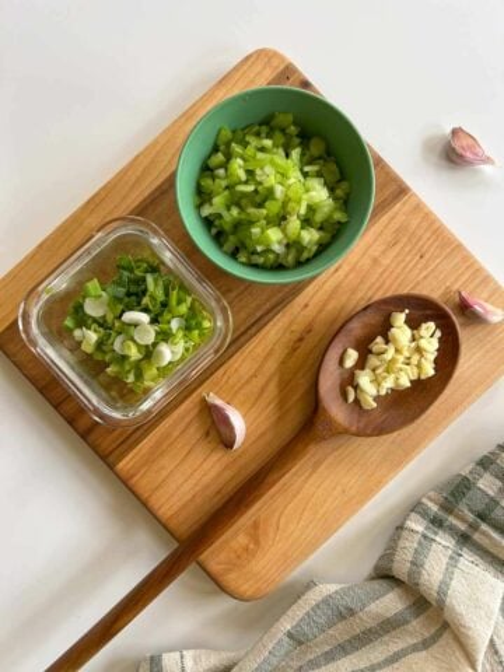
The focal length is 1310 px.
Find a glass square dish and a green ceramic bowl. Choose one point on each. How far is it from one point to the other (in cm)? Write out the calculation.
Glass square dish: pixel (80, 363), depth ~ 72.4 cm
Green ceramic bowl: pixel (310, 123), depth ~ 71.3 cm
Difference across the image ~ 18.2 cm
Depth difference = 72.4 - 71.3 = 1.1 cm
Straight-line distance = sqrt(difference across the image**2 + depth difference**2) = sqrt(18.2**2 + 1.1**2) = 18.2 cm
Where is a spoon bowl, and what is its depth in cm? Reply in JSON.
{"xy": [396, 399], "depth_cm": 73.2}
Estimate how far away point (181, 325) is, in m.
0.71
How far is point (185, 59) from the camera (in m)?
0.77
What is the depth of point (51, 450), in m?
0.75
